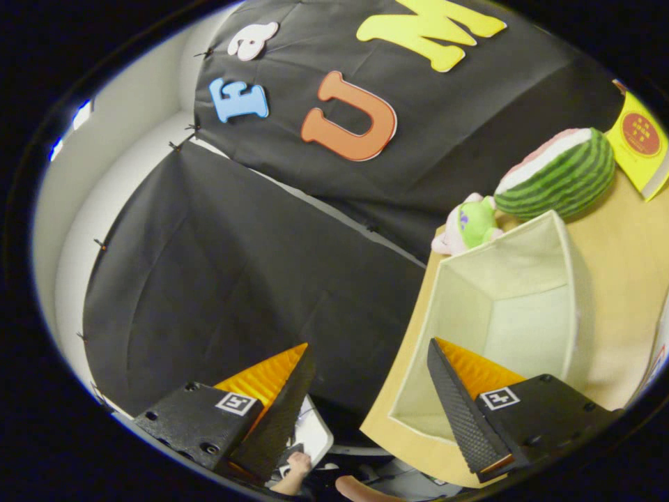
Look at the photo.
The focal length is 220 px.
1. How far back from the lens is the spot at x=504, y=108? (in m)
0.315 m
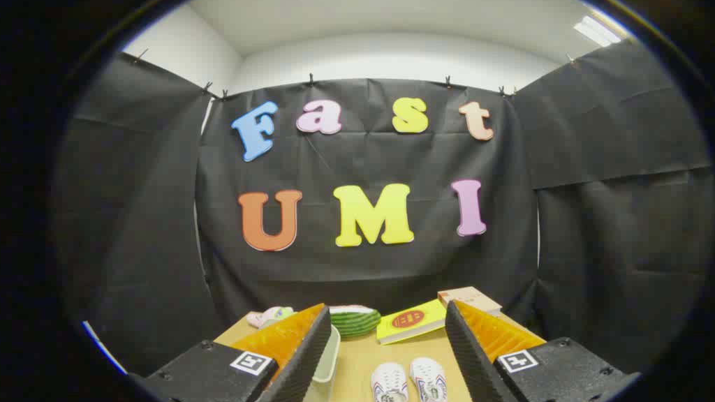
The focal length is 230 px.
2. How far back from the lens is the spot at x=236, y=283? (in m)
0.977 m
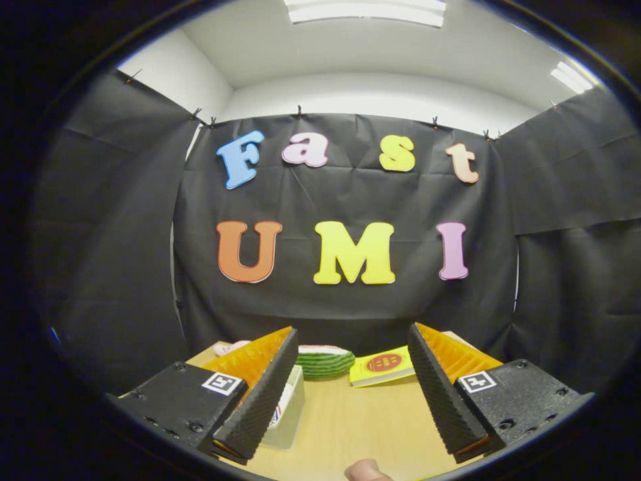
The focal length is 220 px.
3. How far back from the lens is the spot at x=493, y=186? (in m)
0.885 m
